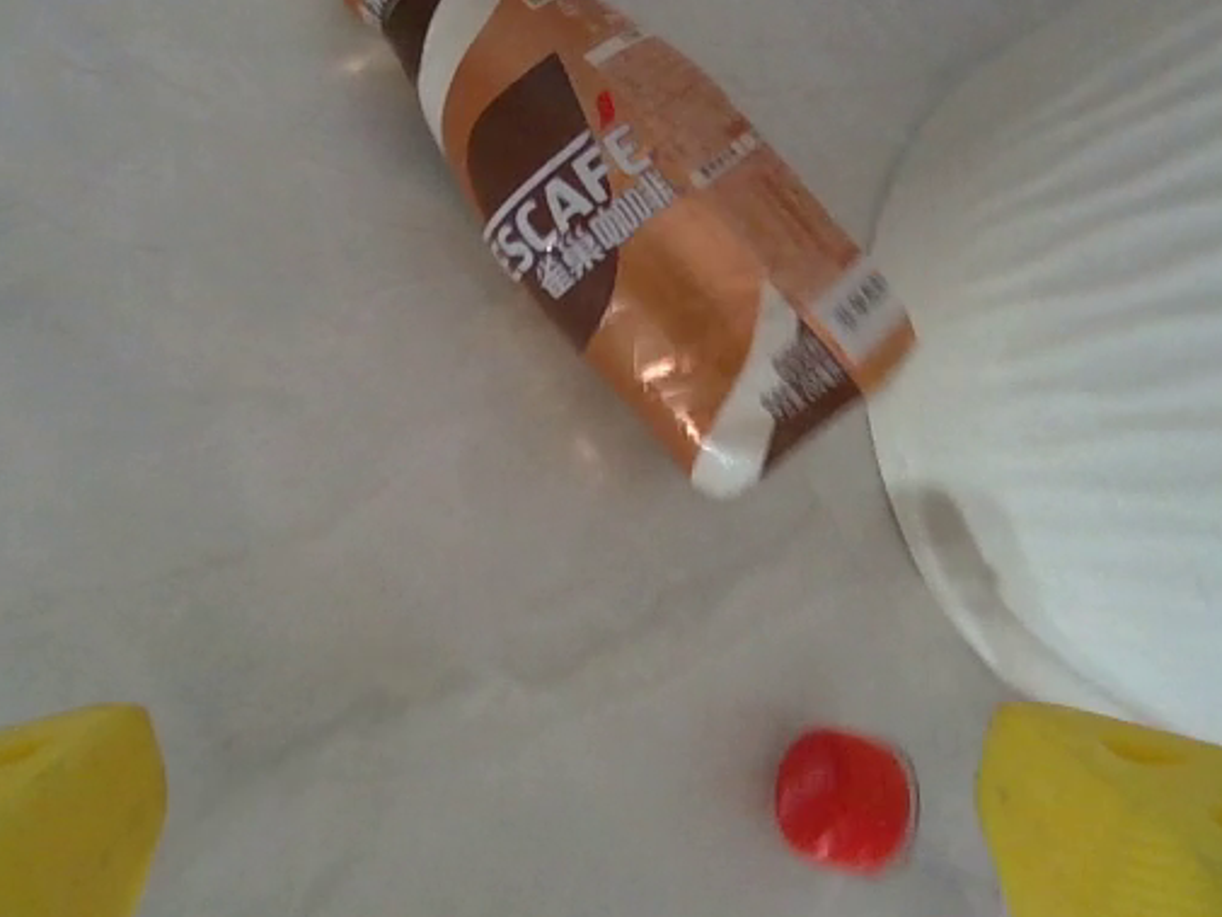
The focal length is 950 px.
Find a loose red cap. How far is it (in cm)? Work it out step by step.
Location: (848, 797)
Edges: (775, 799), (918, 799)
Apparent size = 918 - 775 = 143 px
True size ≈ 3.2 cm
Distance = focal length * true size / apparent size = 950 * 3.2 / 143 = 21.3 cm
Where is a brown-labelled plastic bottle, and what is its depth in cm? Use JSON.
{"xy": [615, 223], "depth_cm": 17.8}
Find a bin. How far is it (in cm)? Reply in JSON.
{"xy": [1157, 344], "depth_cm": 17.4}
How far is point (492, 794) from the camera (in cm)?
20.8
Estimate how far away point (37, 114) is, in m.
0.19
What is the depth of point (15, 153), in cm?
18.8
